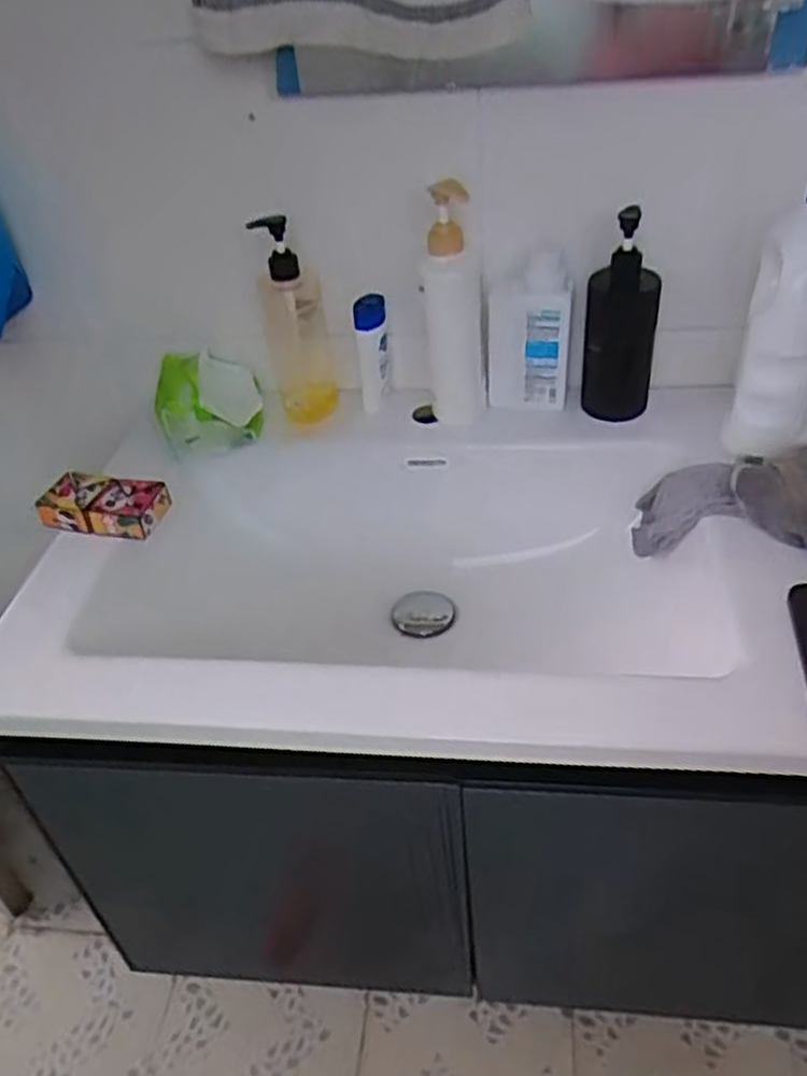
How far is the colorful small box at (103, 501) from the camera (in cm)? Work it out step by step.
Endpoints: (37, 498), (167, 512)
Real size ≈ 12.7 cm
Size in pixels = √((167 - 37)² + (512 - 498)²) = 131 px
Focal length ≈ 830 px
Distance from the camera = focal length · real size / size in pixels = 830 · 12.7 / 131 = 80.5 cm
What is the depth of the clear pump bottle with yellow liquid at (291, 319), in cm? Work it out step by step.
Endpoints: (274, 214), (314, 424)
Real size ≈ 22.5 cm
Size in pixels = √((314 - 274)² + (424 - 214)²) = 214 px
Distance from the camera = focal length · real size / size in pixels = 830 · 22.5 / 214 = 87.3 cm
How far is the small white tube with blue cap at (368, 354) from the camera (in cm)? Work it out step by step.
Endpoints: (367, 293), (377, 411)
Real size ≈ 12.7 cm
Size in pixels = √((377 - 367)² + (411 - 293)²) = 118 px
Distance from the camera = focal length · real size / size in pixels = 830 · 12.7 / 118 = 89.3 cm
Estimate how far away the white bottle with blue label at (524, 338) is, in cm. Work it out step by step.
Endpoints: (541, 246), (534, 409)
Real size ≈ 16.8 cm
Size in pixels = √((541 - 534)² + (409 - 246)²) = 163 px
Distance from the camera = focal length · real size / size in pixels = 830 · 16.8 / 163 = 85.5 cm
